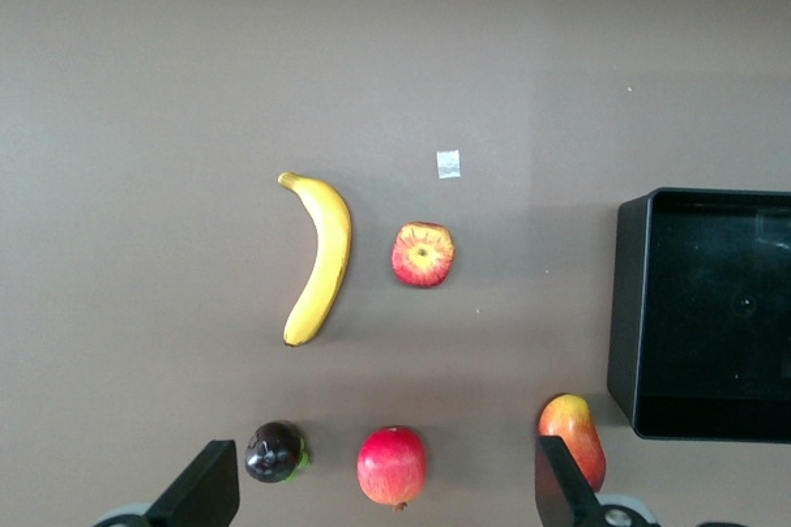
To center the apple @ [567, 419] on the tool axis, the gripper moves 6.5 inches right and 5.6 inches down.
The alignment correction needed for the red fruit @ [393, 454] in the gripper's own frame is 0.8 inches left and 6.8 inches down.
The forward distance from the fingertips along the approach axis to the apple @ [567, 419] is 14.3 inches.
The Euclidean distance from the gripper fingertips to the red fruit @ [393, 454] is 15.3 inches.
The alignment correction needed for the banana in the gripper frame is 3.8 inches left and 3.5 inches up.
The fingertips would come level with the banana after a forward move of 15.2 inches.
